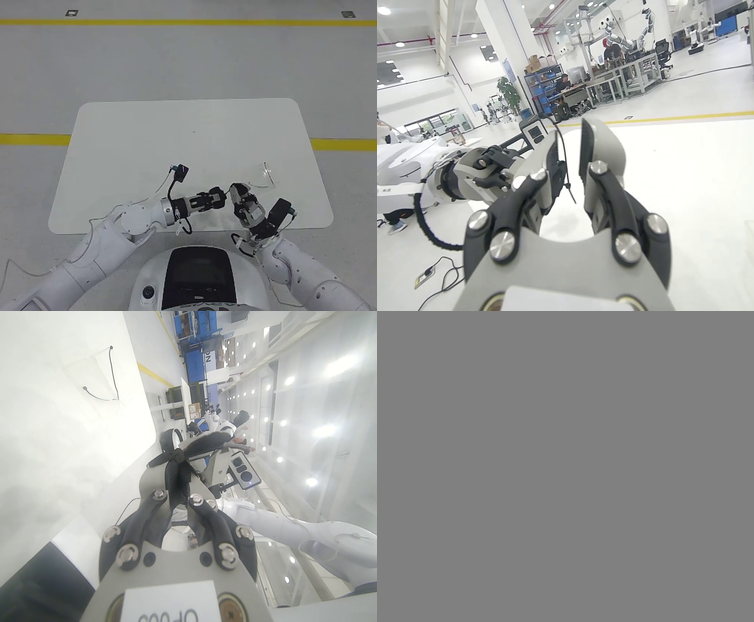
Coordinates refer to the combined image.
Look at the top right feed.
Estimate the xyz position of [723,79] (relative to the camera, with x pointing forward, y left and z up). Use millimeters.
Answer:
(2656, -2740, 1327)

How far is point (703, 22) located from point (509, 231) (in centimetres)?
742.3

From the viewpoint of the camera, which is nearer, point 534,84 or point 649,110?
point 649,110

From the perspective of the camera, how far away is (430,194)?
22.1 cm

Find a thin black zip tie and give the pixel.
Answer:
[568, 186]

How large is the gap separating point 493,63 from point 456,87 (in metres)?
1.757

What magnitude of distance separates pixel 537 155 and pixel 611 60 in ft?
14.141

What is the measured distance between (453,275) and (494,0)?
5.633 m

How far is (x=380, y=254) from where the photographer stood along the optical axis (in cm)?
197.1

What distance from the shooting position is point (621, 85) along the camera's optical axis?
12.919 ft

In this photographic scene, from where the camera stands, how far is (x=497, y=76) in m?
6.242

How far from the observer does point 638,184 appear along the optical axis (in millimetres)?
369

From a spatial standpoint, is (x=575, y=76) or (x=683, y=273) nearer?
(x=683, y=273)

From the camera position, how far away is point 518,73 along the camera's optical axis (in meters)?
4.464

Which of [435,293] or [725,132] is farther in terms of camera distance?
[435,293]

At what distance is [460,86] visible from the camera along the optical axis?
621.7cm

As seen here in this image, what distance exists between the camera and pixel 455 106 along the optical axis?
641.3 centimetres

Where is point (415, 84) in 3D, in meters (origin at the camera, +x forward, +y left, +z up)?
(5.704, 5.461, 2.611)
